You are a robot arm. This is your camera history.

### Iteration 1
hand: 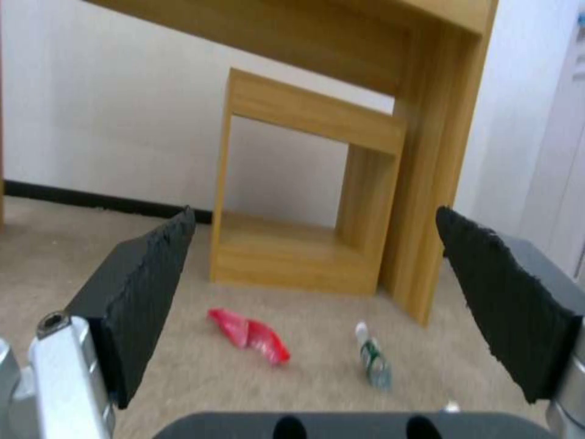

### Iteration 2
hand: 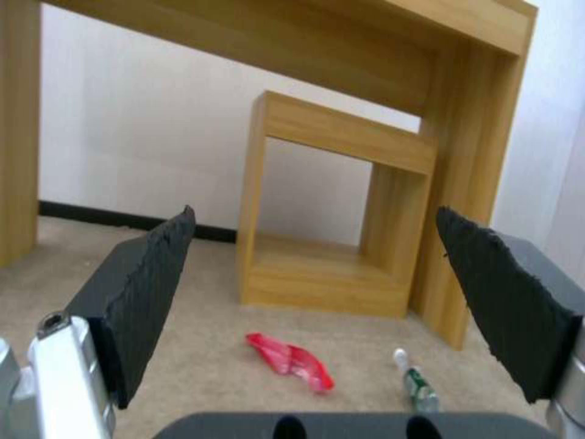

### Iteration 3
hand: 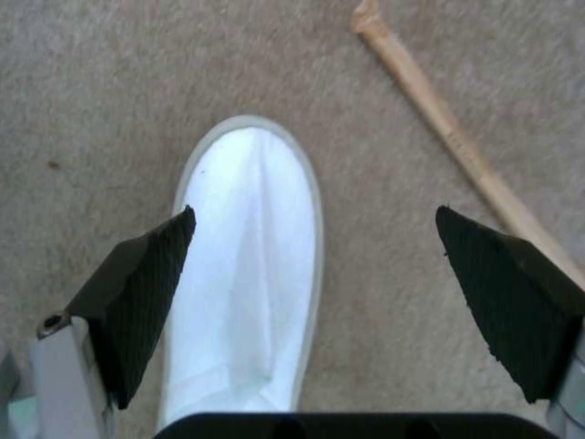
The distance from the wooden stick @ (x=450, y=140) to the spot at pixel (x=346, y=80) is 9.8 centimetres.
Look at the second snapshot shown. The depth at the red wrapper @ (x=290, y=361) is 66.6 centimetres.
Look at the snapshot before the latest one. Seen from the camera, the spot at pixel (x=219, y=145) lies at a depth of 128.8 centimetres.
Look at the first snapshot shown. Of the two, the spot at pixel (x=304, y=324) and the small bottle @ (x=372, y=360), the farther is the spot at pixel (x=304, y=324).
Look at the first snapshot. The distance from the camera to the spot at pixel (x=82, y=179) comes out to 119.4 centimetres.
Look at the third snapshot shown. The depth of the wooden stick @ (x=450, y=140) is 25.1 centimetres.
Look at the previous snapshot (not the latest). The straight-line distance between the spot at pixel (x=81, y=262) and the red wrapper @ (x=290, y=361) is 71.1 centimetres.
